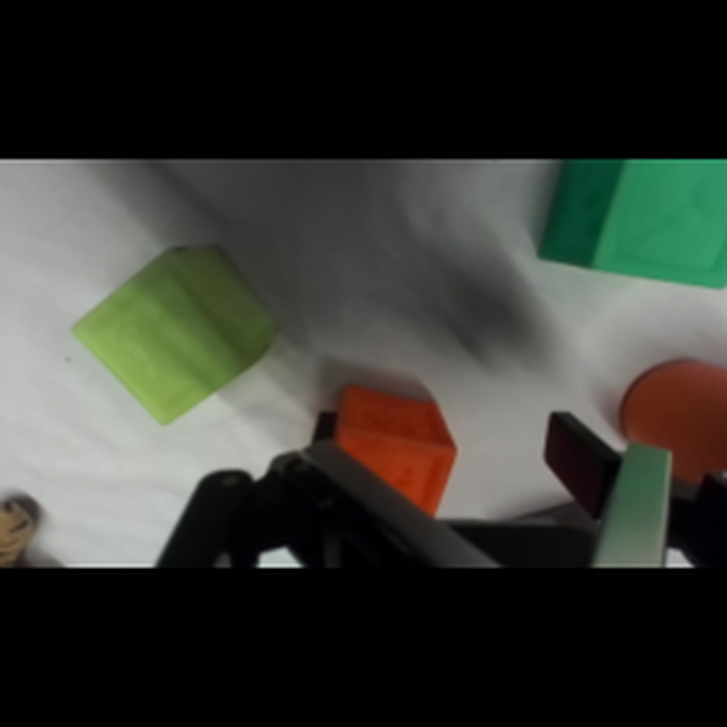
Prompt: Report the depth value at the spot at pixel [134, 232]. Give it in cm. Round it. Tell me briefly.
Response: Roughly 19 centimetres.

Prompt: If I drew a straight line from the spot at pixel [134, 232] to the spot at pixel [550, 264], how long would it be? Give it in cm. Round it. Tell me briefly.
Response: Approximately 21 centimetres.

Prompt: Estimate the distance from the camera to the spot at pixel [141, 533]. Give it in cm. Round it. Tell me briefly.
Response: Looks like 25 centimetres.

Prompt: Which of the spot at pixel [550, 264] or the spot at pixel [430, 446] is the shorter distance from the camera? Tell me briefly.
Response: The spot at pixel [430, 446], I think.

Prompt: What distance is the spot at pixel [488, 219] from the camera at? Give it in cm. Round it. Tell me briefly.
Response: Close to 19 centimetres.

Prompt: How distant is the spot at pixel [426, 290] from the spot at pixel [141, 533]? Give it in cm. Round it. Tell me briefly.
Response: Straight line: 23 centimetres.

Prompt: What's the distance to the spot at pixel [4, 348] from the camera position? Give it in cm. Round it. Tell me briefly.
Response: 21 centimetres from the camera.

